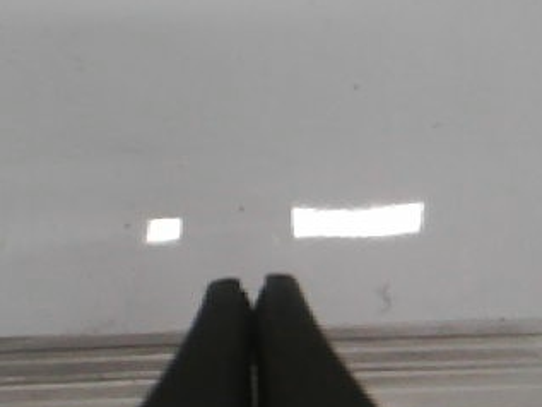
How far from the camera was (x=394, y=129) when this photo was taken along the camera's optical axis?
0.172 metres

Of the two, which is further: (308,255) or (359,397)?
(308,255)

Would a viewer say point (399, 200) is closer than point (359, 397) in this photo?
No

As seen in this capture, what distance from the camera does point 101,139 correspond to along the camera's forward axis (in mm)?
168

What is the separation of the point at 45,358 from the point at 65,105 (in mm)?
50

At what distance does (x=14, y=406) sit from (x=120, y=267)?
0.032m

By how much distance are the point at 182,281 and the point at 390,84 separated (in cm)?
5.8

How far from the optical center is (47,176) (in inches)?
6.60

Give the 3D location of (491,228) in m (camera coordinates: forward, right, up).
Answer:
(0.174, 0.045, -0.005)

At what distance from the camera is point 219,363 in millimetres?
92

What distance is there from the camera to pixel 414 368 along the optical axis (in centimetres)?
17.1

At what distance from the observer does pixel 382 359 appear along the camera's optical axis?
171 mm

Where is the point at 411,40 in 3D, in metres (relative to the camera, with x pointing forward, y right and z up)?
(0.171, 0.029, 0.034)

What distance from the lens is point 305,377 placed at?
89 millimetres

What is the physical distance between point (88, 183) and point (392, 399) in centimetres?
7.3

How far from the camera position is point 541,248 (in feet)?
0.572

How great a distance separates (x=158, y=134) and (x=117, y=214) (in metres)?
0.018

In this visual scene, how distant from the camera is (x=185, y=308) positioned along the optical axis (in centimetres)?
17.1

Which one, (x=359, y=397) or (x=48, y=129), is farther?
(x=48, y=129)

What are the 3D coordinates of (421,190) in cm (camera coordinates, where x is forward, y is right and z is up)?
(17.3, 3.1, 0.3)

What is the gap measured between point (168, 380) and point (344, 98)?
0.094 meters
